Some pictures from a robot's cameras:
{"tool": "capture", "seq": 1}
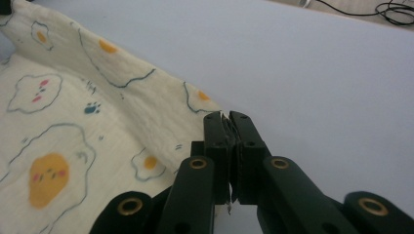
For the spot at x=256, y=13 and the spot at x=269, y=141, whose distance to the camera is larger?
The spot at x=256, y=13

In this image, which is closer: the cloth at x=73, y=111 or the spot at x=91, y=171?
The spot at x=91, y=171

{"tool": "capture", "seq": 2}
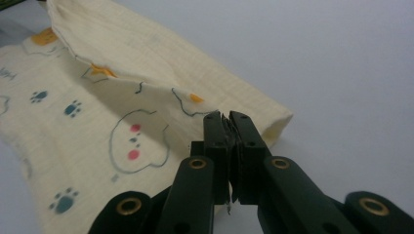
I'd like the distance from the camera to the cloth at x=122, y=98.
18.8 cm

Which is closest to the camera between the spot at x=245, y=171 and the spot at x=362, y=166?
The spot at x=245, y=171

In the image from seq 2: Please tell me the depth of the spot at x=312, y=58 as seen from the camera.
20.8 cm

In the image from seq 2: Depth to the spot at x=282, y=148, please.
15.4 cm

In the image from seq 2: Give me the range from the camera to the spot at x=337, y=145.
15.3 cm

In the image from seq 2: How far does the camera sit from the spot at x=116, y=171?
15.0 cm

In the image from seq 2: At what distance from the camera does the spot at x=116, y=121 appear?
17.7 cm

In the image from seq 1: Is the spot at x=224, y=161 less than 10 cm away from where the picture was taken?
Yes

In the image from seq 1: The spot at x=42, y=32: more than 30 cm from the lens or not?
No

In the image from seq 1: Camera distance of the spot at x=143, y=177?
14.1 cm

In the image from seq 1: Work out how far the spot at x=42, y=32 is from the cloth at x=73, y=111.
10.2 cm

